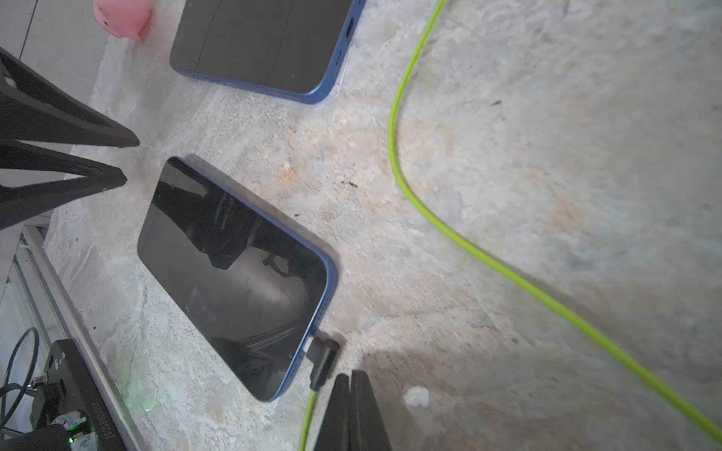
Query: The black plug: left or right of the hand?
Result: left
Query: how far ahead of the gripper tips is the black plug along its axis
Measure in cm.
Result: 1.2 cm
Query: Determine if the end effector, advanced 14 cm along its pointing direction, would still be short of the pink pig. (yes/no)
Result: yes
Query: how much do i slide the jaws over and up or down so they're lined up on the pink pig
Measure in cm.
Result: 20.0 cm left / 15.2 cm up
